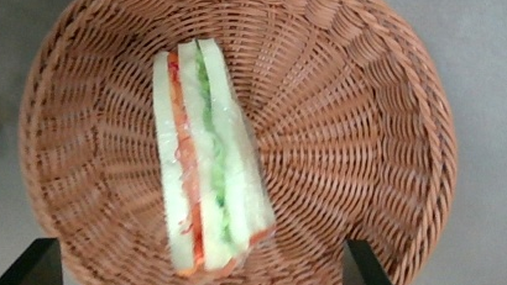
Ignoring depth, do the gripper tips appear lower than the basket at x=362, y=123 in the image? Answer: Yep
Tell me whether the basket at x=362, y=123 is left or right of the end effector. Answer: right
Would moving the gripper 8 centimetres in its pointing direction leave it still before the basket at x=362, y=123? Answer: Yep
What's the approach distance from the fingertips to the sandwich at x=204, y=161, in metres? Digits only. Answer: 0.113
